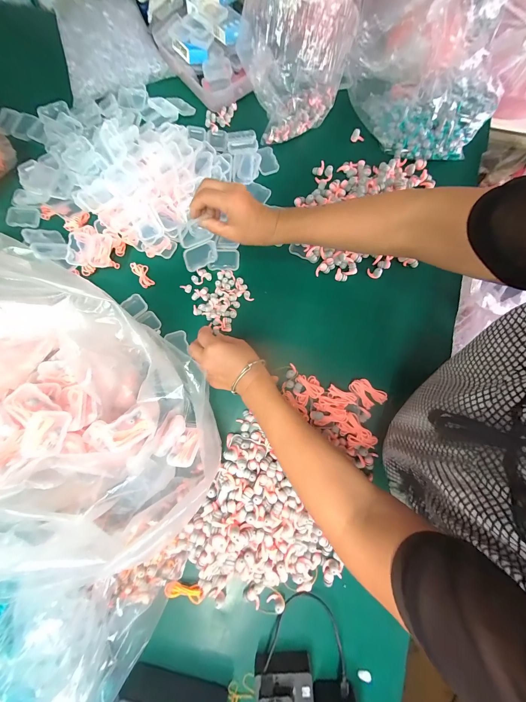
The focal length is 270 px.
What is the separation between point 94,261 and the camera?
45.9cm

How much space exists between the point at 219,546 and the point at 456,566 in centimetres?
26.1

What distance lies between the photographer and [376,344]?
18.25 inches

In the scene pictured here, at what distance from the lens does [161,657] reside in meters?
0.356

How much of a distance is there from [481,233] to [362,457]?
310mm

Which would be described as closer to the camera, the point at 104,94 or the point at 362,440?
the point at 362,440

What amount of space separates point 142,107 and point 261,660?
949 millimetres

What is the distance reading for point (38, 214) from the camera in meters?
0.490

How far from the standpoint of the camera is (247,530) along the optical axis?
349 millimetres

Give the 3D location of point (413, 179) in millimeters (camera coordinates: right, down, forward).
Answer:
(274, -311, 485)

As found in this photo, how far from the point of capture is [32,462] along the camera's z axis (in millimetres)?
295

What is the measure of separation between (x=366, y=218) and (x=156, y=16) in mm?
644

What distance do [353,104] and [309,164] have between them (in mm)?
160

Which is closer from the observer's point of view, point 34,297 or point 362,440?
point 34,297

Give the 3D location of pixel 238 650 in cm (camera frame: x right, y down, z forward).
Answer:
(-3.3, 40.5, 36.1)

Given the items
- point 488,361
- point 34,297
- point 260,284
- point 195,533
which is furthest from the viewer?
point 260,284

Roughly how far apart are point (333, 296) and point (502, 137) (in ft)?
2.036

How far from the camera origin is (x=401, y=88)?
519mm

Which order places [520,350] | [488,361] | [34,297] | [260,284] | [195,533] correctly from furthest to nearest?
[260,284] > [195,533] > [34,297] > [488,361] > [520,350]

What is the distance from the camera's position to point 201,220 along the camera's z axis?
37.6 centimetres

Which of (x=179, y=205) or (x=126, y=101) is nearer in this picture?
(x=179, y=205)

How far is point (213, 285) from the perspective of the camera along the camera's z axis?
0.464 metres

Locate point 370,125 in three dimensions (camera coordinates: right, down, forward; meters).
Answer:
(0.208, -0.435, 0.517)
